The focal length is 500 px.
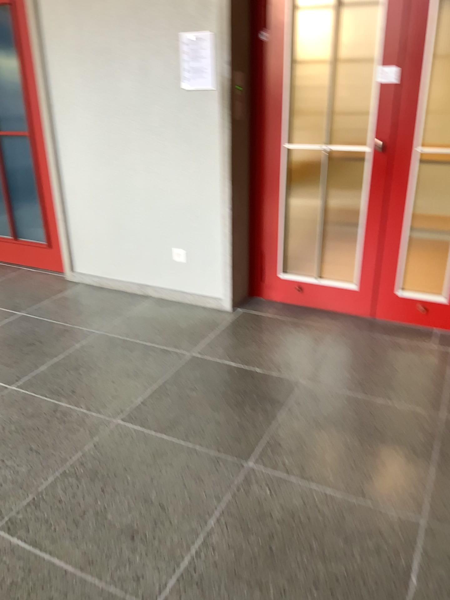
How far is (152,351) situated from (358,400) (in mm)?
1204

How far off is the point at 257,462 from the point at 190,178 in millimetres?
1930

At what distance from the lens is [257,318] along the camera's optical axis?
334 centimetres

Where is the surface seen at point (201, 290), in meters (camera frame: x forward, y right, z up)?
(3.54, -0.17, 0.05)

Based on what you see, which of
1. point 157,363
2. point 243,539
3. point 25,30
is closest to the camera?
point 243,539

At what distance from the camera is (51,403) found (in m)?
2.48

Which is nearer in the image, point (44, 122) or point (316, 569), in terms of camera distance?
point (316, 569)

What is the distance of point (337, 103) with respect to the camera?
295 centimetres

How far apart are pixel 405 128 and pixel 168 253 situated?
1721 millimetres

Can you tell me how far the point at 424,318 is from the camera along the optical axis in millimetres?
3125

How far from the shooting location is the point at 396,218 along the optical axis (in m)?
2.99

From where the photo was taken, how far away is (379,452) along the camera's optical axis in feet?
6.93

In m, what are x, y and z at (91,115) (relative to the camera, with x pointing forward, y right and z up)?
(3.44, -0.92, 1.26)

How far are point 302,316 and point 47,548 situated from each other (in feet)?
7.05

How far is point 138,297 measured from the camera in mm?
3674

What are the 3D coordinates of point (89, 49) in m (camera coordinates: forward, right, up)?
(3.27, -0.89, 1.63)

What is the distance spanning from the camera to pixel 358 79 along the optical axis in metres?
2.86

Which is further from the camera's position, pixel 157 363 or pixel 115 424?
pixel 157 363

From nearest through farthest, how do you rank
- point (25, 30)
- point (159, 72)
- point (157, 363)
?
point (157, 363), point (159, 72), point (25, 30)

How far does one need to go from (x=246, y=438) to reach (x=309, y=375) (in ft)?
2.09

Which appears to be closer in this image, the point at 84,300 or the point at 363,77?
the point at 363,77

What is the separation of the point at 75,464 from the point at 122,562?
548mm

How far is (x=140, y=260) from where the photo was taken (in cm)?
370
